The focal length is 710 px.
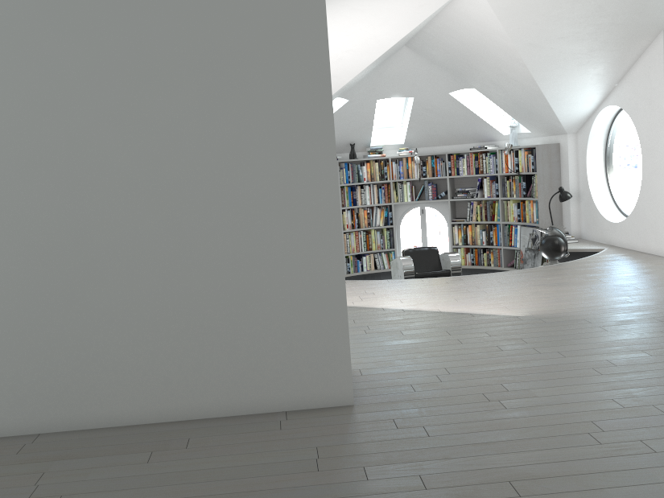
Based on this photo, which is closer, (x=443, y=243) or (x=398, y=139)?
(x=398, y=139)

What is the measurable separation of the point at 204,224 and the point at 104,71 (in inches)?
36.1

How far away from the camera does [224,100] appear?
3.60 metres

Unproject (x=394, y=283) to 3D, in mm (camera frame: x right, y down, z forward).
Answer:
(659, 364, 7536)

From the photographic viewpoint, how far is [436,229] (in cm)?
3694

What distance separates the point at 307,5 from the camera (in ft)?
11.8

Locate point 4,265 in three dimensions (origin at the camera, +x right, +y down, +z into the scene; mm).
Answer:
(-1674, 87, 3598)

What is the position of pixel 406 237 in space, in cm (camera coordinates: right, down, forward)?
(378, -58, 3661)

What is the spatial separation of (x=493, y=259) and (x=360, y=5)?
19.4ft

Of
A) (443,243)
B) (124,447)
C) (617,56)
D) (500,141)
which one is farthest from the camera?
(443,243)

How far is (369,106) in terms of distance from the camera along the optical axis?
10995mm

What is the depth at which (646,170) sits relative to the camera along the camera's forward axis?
826 cm

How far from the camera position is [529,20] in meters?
7.25

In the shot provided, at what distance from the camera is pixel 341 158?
12004 mm

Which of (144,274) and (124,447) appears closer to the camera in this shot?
(124,447)

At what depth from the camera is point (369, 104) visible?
10.9 meters

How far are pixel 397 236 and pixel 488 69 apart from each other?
13.7 feet

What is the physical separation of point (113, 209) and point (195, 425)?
1189 mm

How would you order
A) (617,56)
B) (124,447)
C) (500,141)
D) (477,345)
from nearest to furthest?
(124,447) < (477,345) < (617,56) < (500,141)

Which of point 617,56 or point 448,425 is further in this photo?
point 617,56

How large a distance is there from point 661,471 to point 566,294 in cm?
362

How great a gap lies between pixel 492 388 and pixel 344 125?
7801 millimetres

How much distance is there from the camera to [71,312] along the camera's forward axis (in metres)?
3.65
